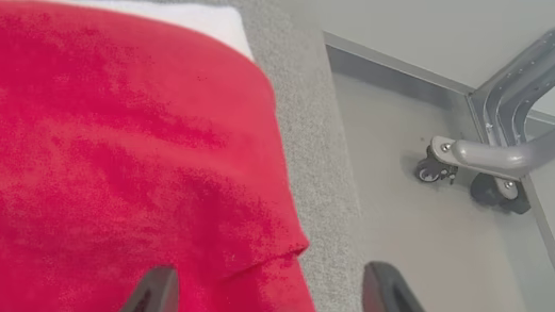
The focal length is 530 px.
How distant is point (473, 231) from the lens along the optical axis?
0.839m

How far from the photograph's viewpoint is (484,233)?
0.852 m

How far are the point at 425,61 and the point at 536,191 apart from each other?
0.265 meters

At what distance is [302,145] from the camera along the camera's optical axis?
0.707 ft

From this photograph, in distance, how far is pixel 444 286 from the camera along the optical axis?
74.2 centimetres

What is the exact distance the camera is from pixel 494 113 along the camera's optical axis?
3.065ft

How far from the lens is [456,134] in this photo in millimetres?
938

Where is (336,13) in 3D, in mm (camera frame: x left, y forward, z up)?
(-77, 759, 192)

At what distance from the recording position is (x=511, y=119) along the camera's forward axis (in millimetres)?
940

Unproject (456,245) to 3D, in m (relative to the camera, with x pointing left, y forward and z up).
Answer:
(-0.270, 0.799, -0.137)

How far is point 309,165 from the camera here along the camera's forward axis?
212 millimetres

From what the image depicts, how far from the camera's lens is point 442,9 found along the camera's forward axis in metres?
0.771

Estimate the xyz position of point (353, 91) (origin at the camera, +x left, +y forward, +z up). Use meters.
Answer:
(-0.118, 0.871, 0.101)
